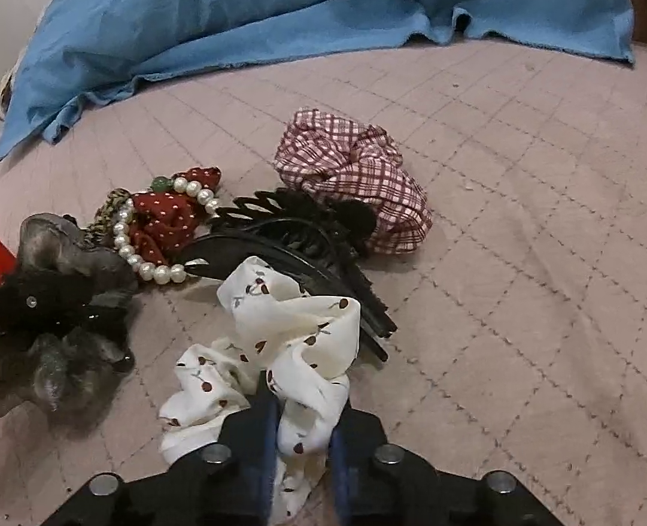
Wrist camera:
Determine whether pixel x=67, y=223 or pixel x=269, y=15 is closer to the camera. Going with pixel x=67, y=223.
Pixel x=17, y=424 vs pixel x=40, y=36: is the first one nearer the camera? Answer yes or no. Yes
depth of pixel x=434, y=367 Close to 0.134 meters.
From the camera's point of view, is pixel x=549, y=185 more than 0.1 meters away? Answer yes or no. Yes
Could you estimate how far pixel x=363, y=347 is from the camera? 0.146 meters, roughly.
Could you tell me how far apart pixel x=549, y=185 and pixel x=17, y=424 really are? About 0.343 meters apart.
